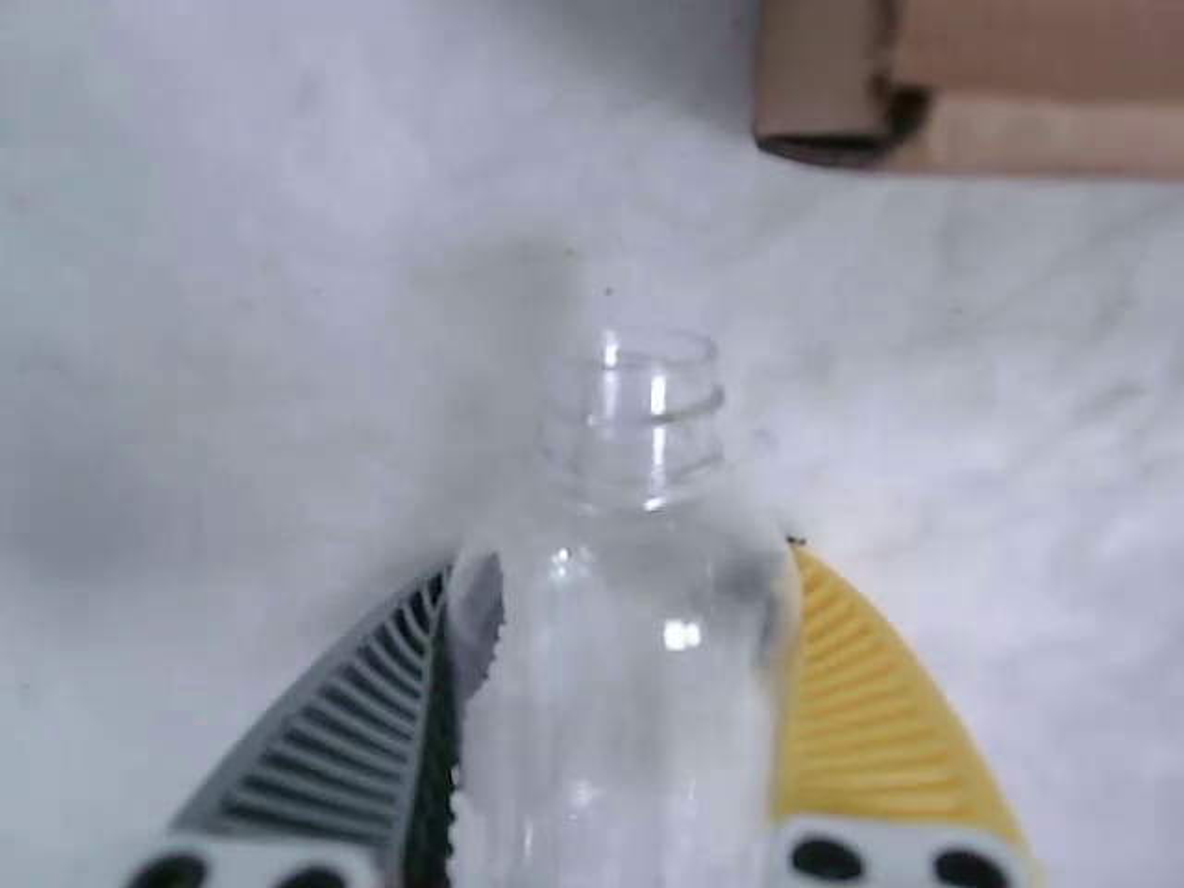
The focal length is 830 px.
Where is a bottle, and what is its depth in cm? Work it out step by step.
Location: (622, 592)
Edges: (448, 608), (798, 608)
Size in pixels = 798 - 448 = 350 px
Physical size ≈ 5.6 cm
Depth = focal length * physical size / size in pixels = 830 * 5.6 / 350 = 13.3 cm
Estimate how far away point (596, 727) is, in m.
0.126
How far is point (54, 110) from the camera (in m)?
0.105
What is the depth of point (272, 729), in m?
0.109
